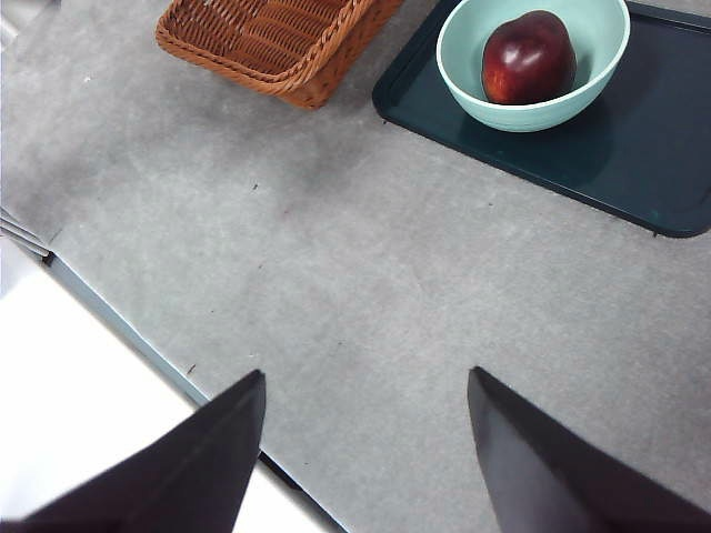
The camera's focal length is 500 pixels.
the dark maroon plum lateral offset from the fingertips ... Right by 10 cm.
gripper line to the pale green bowl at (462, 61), vertical (wrist cam) ... Up by 8 cm.
the dark tray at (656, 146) lateral position vs fingertips ... Right by 19 cm.
sideways offset of the pale green bowl from fingertips ... Right by 7 cm.
tool-frame up/down offset to the dark maroon plum ... Up by 8 cm.
